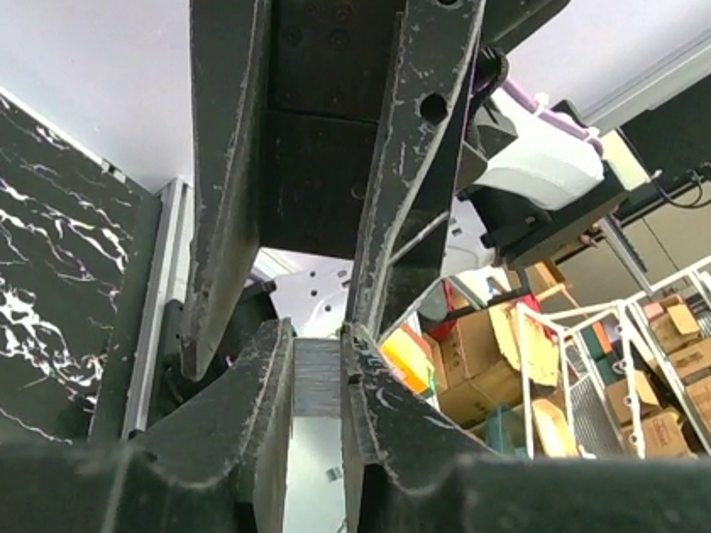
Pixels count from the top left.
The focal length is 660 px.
**From this vantage point, how far off is the spot at (x=525, y=139)? Round it.**
42 cm.

**Does the camera see the spot at (x=297, y=456) at a greater distance than the spot at (x=676, y=307)? Reply YES or NO.**
NO.

**Is the distance from the camera to the spot at (x=681, y=75) smaller than the distance from the camera to the spot at (x=654, y=308)? Reply YES or NO.**
YES.

**Estimate depth: the spot at (x=117, y=46). Round it.**
71 cm.

**At what distance from the camera does the spot at (x=681, y=261) appear? Round it.**
377 cm.

**Checking: how far is the spot at (x=117, y=46) from the spot at (x=676, y=307)? Round it.**
359 cm.

**Based on this photo, what's the distance between the spot at (x=654, y=308) and the spot at (x=681, y=261)? Round it.**
32 cm.

**Estimate the distance that separates the spot at (x=525, y=139) and the spot at (x=297, y=456). Round it.**
48 cm.

